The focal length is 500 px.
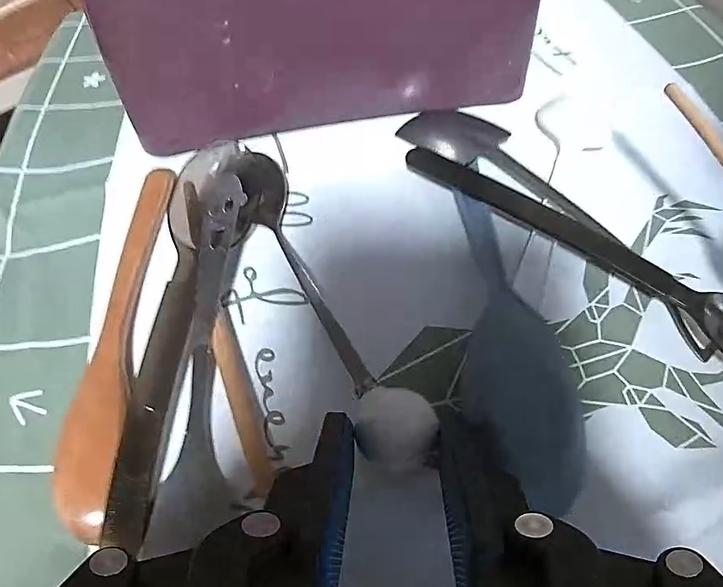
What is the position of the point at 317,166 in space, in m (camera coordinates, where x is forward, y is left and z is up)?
(0.198, 0.018, 0.051)

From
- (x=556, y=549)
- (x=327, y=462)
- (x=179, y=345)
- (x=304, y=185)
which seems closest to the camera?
(x=556, y=549)

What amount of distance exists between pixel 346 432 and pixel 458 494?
34mm

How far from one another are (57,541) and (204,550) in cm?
8.5

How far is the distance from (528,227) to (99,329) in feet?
0.516

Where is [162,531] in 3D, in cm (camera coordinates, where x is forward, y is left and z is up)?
(12.3, 5.7, -6.7)

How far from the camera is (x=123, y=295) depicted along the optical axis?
168 mm

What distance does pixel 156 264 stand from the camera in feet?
0.580

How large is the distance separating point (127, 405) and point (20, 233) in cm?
10.9

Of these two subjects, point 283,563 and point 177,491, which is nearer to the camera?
point 283,563

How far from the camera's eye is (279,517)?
84 millimetres

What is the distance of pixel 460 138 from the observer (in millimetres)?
199

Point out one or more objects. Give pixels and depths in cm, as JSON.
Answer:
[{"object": "wooden spoon", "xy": [105, 365], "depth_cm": 15.1}, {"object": "purple utensil caddy", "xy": [309, 14], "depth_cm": 16.6}, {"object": "blue spoon", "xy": [514, 374], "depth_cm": 12.8}]

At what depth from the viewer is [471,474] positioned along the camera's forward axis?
96mm

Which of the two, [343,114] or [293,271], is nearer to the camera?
[293,271]

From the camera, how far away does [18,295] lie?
16.9 cm

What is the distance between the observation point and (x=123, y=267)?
175 millimetres

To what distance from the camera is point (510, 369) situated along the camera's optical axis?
0.129 meters
